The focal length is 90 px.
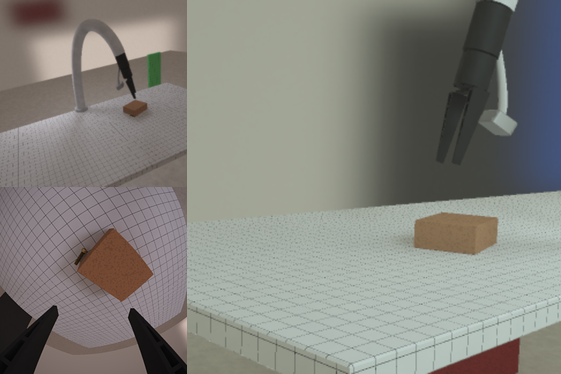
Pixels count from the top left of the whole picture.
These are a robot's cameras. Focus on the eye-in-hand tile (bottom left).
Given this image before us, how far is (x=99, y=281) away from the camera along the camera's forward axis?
0.529ft

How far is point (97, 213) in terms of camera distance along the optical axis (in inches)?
5.16

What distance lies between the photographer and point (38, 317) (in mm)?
310

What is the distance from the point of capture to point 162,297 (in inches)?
9.57

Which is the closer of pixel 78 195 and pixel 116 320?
pixel 78 195

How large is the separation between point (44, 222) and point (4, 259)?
186 millimetres

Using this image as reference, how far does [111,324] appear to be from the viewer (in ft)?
1.033

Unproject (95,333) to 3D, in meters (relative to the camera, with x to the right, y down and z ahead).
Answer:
(0.008, 0.247, 0.362)

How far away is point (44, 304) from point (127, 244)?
29.2 centimetres

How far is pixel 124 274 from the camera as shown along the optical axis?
0.499 ft

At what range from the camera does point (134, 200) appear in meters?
0.110

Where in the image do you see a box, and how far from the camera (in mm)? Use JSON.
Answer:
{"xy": [115, 266], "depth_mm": 145}

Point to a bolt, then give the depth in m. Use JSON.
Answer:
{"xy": [80, 256], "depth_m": 0.168}

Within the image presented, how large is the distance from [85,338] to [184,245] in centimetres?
56.1

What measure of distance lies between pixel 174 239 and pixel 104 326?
14.78 inches

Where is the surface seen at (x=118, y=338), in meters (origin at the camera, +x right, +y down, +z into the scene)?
(0.140, 0.326, 0.410)

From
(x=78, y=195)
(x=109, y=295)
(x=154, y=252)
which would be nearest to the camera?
(x=78, y=195)

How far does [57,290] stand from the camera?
0.742 ft

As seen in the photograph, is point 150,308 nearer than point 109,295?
No
